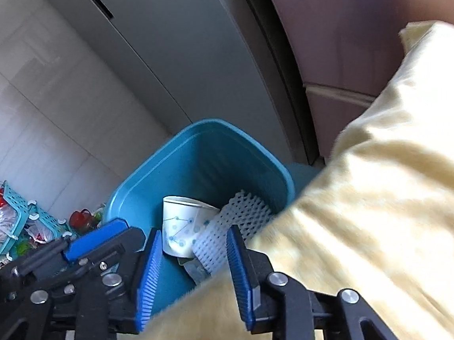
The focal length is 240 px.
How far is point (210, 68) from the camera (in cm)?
64.7
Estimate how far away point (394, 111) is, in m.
0.112
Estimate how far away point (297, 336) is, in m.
0.050
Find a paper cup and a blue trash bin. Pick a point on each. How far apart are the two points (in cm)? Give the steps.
Paper cup: pixel (186, 216), depth: about 32.8 cm
Blue trash bin: pixel (210, 160), depth: about 33.7 cm
Difference in the image plane: about 8.3 cm
Depth difference = 33.7 - 32.8 = 0.9 cm
Total distance = sqrt(difference in the image plane^2 + depth difference^2) = sqrt(8.3^2 + 0.9^2) = 8.3 cm
